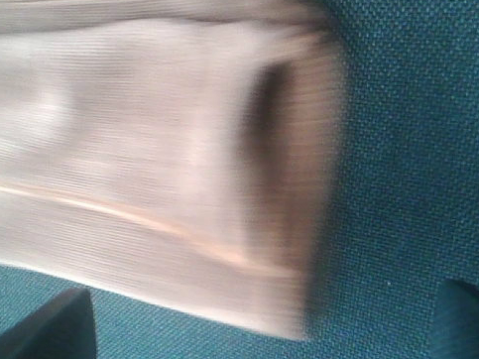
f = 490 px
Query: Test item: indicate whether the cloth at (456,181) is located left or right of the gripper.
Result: Right
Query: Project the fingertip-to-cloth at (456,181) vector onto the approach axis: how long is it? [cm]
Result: About 5.1 centimetres
